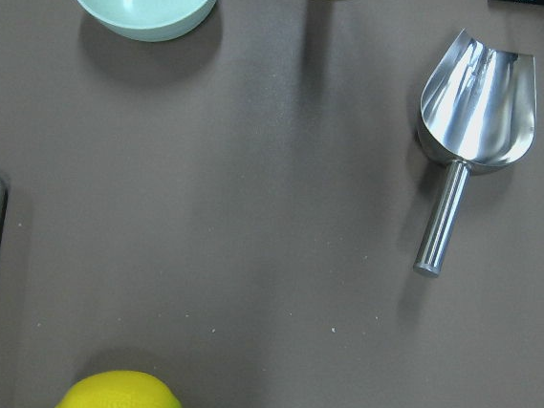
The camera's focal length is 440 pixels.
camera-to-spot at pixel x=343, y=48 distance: 41.3 centimetres
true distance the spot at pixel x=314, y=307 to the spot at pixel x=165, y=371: 12.9 centimetres
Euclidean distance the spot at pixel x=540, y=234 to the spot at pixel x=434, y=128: 13.3 centimetres
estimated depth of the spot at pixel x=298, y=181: 38.7 centimetres
